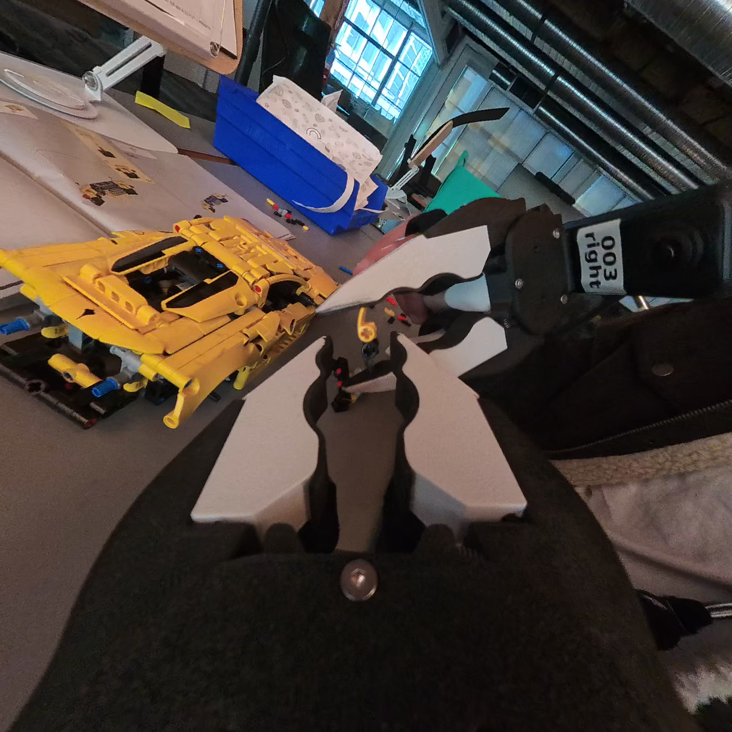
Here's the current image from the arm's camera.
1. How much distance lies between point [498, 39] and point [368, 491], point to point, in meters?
Best guess: 6.768 m.
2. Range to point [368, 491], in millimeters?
Its depth is about 219 mm.
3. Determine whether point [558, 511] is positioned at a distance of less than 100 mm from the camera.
Yes.
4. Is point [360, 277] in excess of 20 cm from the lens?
No.
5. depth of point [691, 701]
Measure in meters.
About 0.166 m.
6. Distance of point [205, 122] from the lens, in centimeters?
62.5 cm, roughly.
